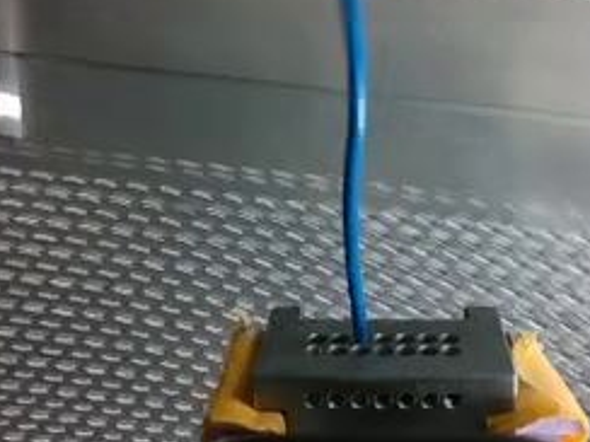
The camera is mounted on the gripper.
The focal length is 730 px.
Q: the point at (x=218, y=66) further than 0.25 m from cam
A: yes
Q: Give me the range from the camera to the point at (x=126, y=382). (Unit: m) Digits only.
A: 0.511
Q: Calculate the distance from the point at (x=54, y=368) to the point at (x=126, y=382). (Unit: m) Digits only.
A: 0.050
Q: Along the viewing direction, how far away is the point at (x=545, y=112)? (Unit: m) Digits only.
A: 0.427
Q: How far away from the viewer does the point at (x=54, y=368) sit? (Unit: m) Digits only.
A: 0.515
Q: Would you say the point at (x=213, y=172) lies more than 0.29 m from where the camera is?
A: yes
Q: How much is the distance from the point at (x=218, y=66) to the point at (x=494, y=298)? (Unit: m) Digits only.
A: 0.225
